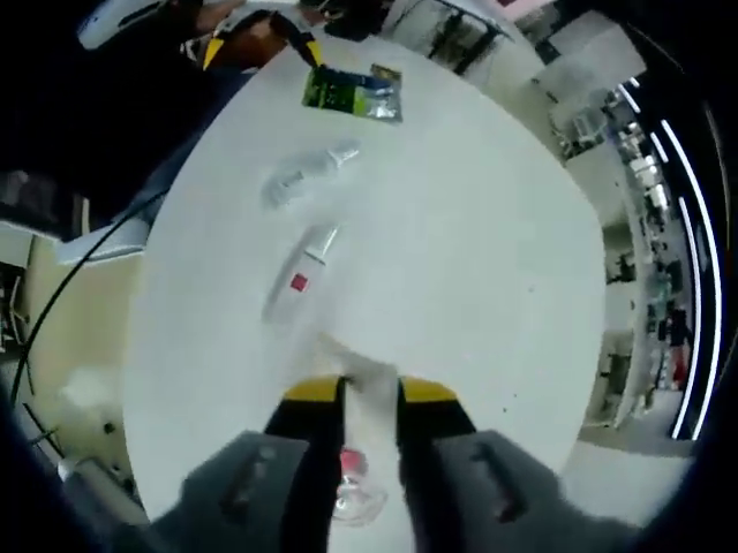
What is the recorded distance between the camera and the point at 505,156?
1.365 feet

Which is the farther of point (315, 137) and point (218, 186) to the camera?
point (315, 137)

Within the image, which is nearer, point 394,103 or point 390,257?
point 390,257

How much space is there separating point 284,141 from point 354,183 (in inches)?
4.45

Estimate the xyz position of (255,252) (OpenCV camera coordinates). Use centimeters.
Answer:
(-12.4, -2.3, 24.7)

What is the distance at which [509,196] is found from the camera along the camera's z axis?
394 mm

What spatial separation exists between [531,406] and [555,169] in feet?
2.10

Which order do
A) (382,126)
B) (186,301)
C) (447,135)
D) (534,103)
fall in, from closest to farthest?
(186,301), (382,126), (447,135), (534,103)

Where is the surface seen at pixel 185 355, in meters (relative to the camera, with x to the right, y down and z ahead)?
(-0.206, 0.092, 0.205)

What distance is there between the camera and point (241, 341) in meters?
0.23

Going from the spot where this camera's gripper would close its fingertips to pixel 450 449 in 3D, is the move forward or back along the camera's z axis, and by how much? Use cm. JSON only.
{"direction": "back", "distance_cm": 7.2}

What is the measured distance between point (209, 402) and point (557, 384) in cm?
67.3

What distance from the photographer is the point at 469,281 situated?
1.089 ft

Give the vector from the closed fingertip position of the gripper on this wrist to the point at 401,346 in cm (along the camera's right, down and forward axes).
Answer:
(3.1, 3.4, 15.9)

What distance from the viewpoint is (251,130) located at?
259 mm

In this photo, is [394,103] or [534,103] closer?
[394,103]

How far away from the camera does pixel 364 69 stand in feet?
1.10

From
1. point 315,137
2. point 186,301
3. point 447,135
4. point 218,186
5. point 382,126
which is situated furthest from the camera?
point 447,135

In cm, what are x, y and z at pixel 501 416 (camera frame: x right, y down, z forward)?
(23.8, 25.5, 32.9)

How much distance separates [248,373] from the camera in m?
0.23

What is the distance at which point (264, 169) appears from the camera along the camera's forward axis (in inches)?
10.22

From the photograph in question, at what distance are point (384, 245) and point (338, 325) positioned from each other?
0.11m

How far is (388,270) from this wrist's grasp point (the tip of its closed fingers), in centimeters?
17.6

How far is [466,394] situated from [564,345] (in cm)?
33.7

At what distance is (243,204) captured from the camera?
0.813 feet

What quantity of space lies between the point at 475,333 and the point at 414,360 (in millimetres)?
108

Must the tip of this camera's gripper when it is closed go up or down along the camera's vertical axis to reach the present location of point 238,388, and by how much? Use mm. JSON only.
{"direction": "down", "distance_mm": 73}
